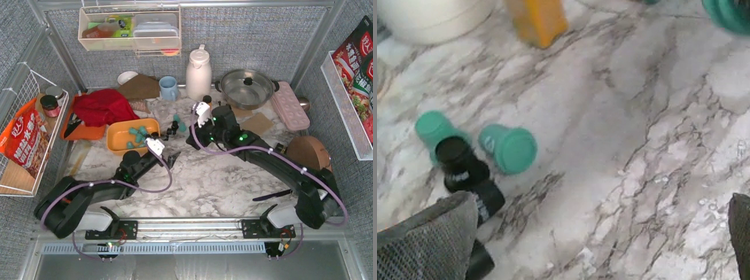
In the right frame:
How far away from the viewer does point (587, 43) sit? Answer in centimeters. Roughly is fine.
45 centimeters.
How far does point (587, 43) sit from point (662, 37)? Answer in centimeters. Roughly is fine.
7 centimeters.
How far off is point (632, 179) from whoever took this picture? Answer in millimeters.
327 millimeters.
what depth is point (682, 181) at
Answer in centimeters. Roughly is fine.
31 centimeters.
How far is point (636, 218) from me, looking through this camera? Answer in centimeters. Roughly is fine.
31 centimeters.
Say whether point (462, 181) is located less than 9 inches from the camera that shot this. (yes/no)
No.
